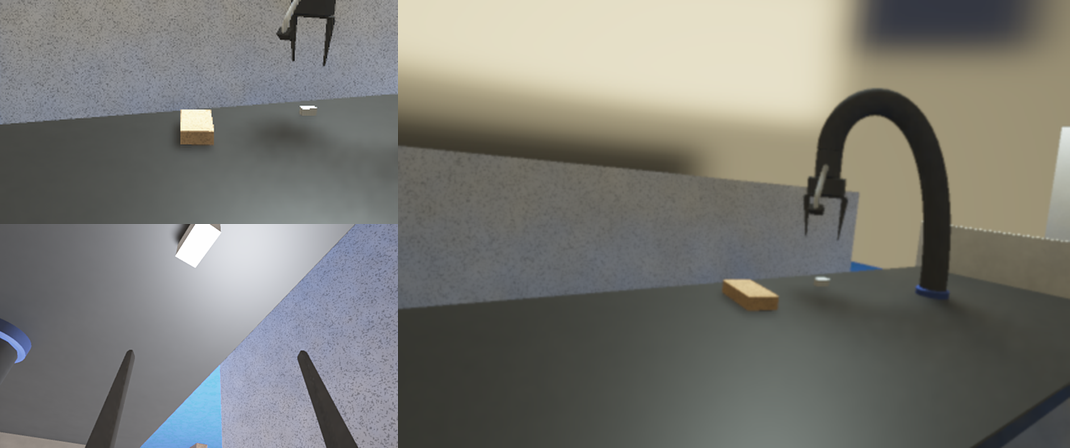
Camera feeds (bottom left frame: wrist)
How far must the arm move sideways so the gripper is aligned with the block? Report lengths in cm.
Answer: left by 1.1
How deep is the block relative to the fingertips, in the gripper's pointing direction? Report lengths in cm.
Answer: 11.3
